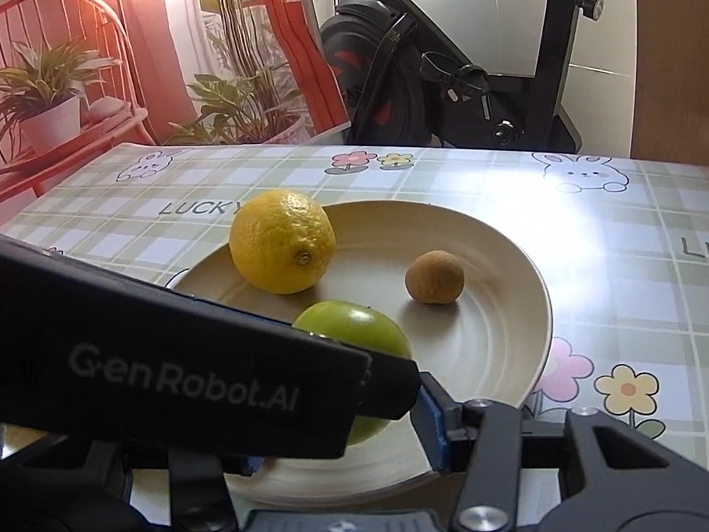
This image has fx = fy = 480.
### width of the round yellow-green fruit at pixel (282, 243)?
55 millimeters

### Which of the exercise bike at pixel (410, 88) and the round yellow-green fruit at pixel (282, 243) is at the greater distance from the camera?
the exercise bike

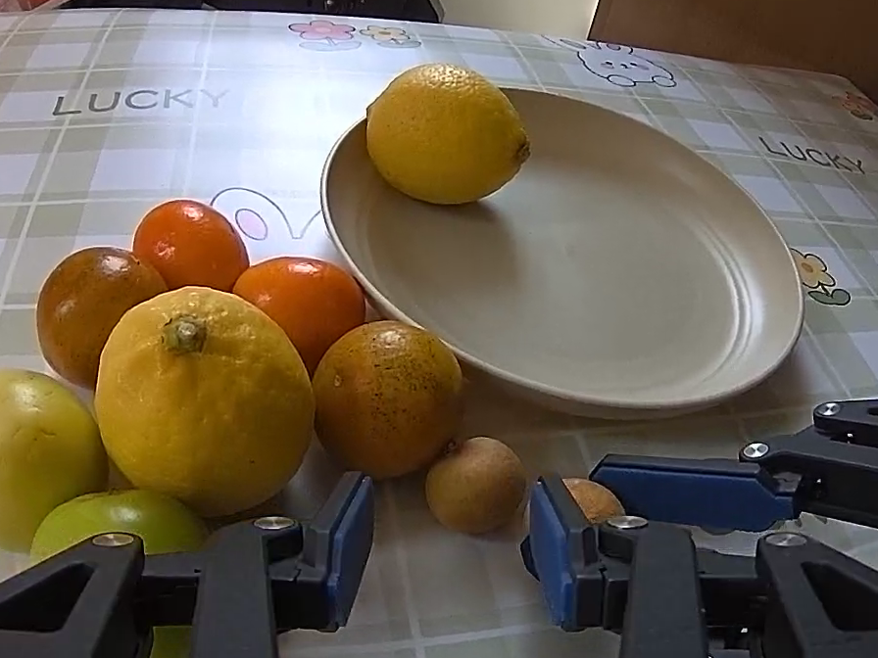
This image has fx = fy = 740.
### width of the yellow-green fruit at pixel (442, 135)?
58 millimeters

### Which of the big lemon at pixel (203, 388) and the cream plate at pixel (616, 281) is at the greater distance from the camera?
the cream plate

